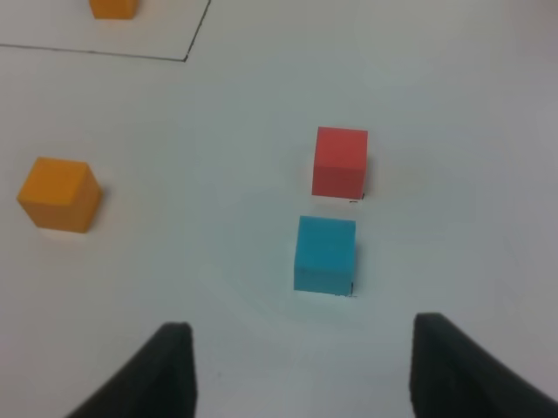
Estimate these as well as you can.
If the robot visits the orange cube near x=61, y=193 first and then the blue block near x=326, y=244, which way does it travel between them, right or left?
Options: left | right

right

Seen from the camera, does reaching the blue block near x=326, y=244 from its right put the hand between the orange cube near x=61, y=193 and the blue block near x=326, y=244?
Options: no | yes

no

